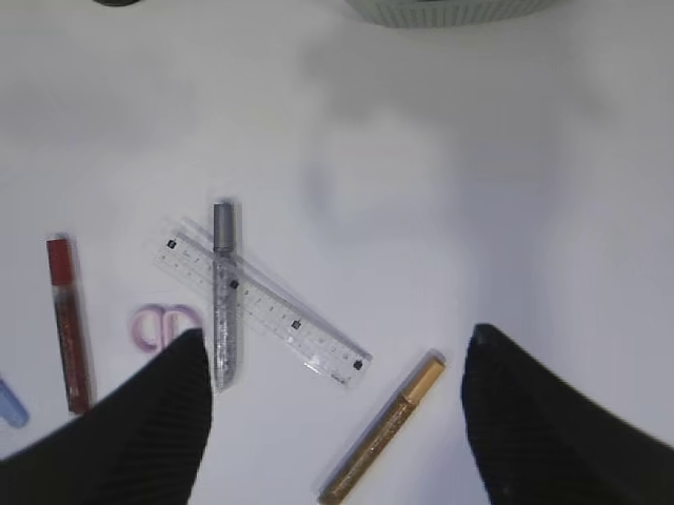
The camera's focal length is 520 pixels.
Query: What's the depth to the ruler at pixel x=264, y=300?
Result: about 0.353 meters
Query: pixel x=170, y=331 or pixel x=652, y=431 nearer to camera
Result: pixel x=652, y=431
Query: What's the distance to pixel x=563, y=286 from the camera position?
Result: about 0.327 meters
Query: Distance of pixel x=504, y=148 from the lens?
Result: about 0.326 meters
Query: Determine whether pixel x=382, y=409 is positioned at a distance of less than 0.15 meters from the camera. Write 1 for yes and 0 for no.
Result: 0
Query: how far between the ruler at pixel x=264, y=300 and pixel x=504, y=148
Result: about 0.186 meters
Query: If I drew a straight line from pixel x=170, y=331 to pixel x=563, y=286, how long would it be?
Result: about 0.269 meters
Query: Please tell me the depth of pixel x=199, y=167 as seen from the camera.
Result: about 0.364 meters
